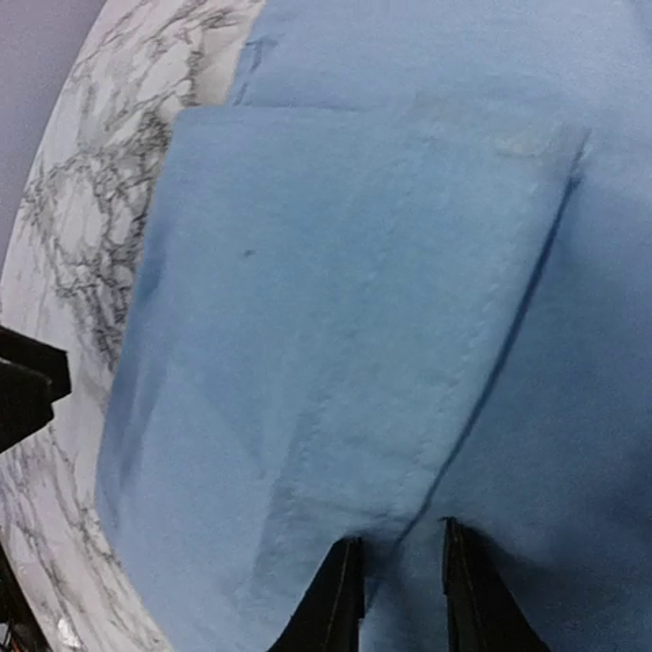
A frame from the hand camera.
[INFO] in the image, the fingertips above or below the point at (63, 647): above
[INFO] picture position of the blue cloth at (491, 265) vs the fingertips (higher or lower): higher
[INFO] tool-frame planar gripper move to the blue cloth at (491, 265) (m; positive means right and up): +0.019, +0.057
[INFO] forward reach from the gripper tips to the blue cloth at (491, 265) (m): 0.027
